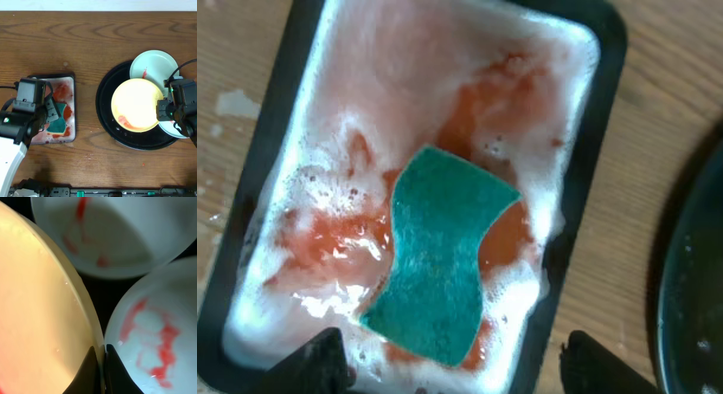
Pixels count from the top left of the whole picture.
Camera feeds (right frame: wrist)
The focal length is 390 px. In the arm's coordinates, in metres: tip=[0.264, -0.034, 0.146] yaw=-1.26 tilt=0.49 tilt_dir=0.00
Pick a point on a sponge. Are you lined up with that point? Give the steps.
Sponge: pixel (433, 266)
Going straight down, the gripper lands at: (416, 274)
Offset right in the image: about 0.009 m
Offset up in the image: about 0.005 m
Image right, in the arm's axes = (cos(yaw), sin(yaw)) = (cos(-1.26), sin(-1.26)) = (0.306, -0.952)
Image up, in the arm's axes = (-sin(yaw), cos(yaw)) = (0.952, 0.306)
Move = offset right * image right + offset up * image up = 0.009 * (0.306, -0.952) + 0.005 * (0.952, 0.306) = (0.008, -0.007) m
Goal = tip + move = (0.264, -0.034) + (0.008, -0.007) = (0.272, -0.041) m
Length of the move = sqrt(0.008^2 + (-0.007)^2) = 0.011 m
Lined up (within 0.02 m)? 0.011 < 0.02, so yes
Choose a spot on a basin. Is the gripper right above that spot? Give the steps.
Basin: pixel (262, 177)
Going straight down, the gripper lands at: (416, 274)
Offset right in the image: about -0.089 m
Offset up in the image: about 0.054 m
Image right, in the arm's axes = (cos(yaw), sin(yaw)) = (cos(-1.26), sin(-1.26)) = (0.306, -0.952)
Image up, in the arm's axes = (-sin(yaw), cos(yaw)) = (0.952, 0.306)
Move = offset right * image right + offset up * image up = -0.089 * (0.306, -0.952) + 0.054 * (0.952, 0.306) = (0.024, 0.101) m
Goal = tip + move = (0.264, -0.034) + (0.024, 0.101) = (0.288, 0.067) m
Length of the move = sqrt(0.024^2 + 0.101^2) = 0.104 m
Lined up (within 0.02 m)? 0.104 >= 0.02, so no
